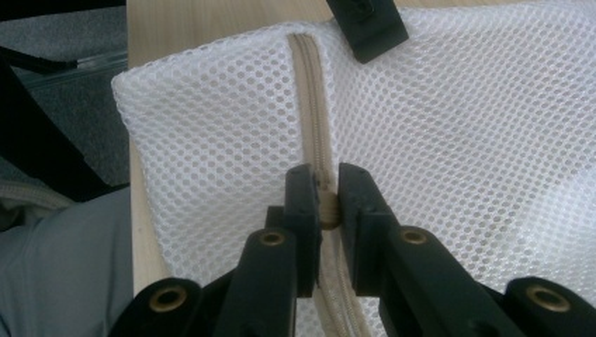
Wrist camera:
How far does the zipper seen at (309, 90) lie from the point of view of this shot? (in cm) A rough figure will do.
11 cm

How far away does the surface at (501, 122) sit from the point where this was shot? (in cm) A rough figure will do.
14 cm

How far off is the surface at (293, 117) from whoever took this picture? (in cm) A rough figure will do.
11 cm

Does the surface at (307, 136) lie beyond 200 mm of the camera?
No

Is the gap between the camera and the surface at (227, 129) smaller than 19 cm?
Yes

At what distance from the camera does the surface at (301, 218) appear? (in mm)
73 mm

